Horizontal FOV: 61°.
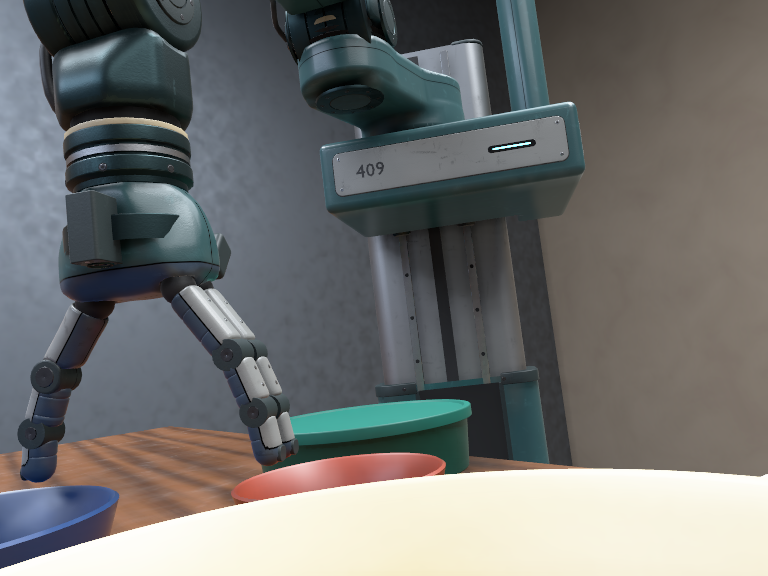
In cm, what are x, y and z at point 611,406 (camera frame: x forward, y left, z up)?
(394.3, -137.0, -71.3)

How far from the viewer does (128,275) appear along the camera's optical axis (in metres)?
0.302

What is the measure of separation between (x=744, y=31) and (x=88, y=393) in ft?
11.357

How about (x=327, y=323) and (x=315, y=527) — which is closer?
(x=315, y=527)

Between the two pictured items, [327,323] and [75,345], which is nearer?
[75,345]

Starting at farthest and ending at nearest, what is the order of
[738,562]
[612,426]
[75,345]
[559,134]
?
[612,426], [559,134], [75,345], [738,562]

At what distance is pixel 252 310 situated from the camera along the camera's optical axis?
311.8 cm

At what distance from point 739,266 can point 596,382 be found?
3.664 ft

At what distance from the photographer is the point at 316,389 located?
10.660ft

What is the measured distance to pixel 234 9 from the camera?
329.4cm

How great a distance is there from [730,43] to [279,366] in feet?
9.025

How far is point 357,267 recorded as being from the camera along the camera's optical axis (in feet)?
11.449

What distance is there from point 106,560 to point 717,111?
376.9 cm

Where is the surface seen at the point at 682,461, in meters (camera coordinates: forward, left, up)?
(3.585, -1.634, -0.950)

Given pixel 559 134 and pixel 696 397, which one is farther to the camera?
pixel 696 397

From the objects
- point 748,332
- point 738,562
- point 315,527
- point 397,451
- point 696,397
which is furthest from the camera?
point 696,397

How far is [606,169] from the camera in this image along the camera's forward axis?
12.783 feet

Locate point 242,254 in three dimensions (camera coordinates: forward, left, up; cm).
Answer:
(313.0, 67.6, 16.0)

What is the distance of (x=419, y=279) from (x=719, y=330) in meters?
3.001

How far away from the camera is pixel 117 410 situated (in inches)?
106.96

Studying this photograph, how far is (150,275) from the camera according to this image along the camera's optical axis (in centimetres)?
30.2

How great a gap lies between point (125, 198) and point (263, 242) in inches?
115.89

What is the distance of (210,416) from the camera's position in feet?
9.619
